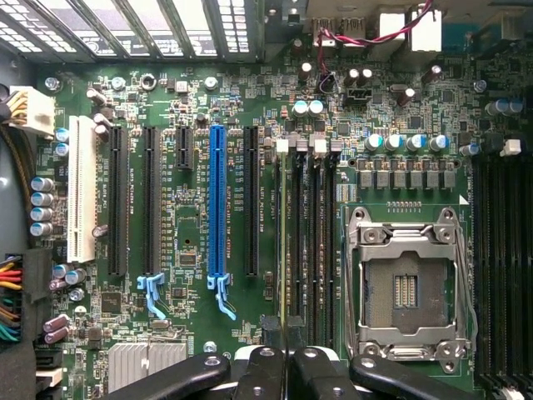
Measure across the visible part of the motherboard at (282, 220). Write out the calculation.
Actual span ≈ 27.1 cm
Edges: (32, 226), (471, 217)
Span in pixels = √((471 − 32)² + (226 − 217)²) = 439 px
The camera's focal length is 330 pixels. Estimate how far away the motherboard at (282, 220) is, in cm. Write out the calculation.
Depth = focal length × actual span / span in pixels = 330 × 27.1 / 439 = 20.4 cm
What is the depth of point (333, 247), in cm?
20.3
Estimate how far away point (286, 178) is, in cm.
20.4
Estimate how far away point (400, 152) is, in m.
0.206
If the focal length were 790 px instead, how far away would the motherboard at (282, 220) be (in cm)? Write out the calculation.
Depth = focal length × actual span / span in pixels = 790 × 27.1 / 439 = 48.8 cm
